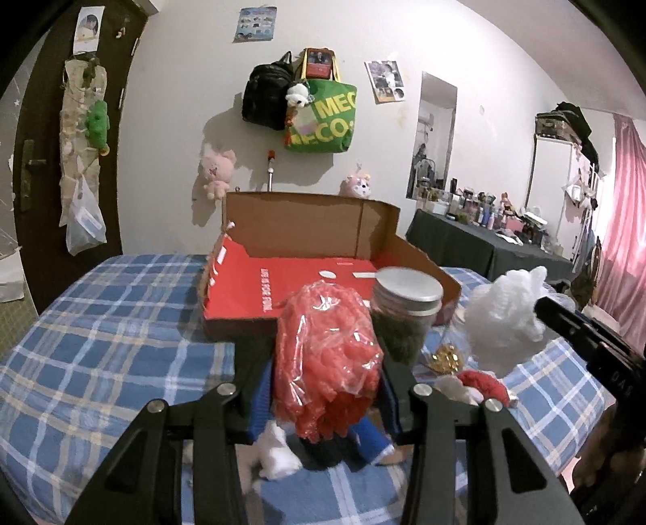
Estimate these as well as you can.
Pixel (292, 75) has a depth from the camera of 86.9 cm.
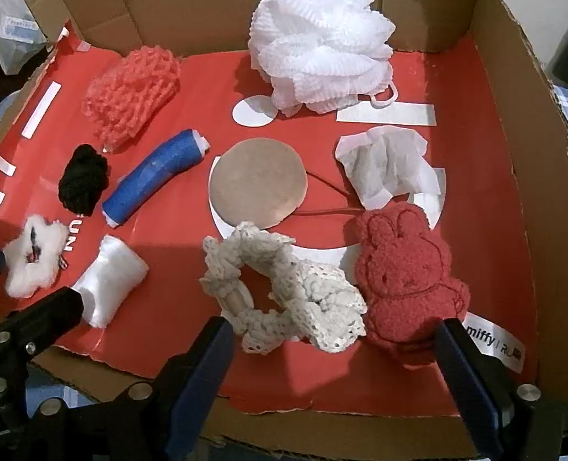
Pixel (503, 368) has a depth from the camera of 7.2 cm.
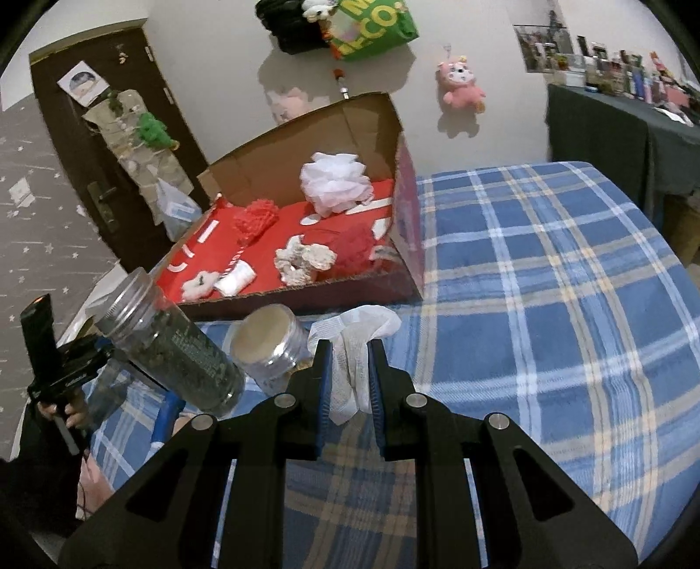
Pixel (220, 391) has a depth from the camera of 18.2 cm.
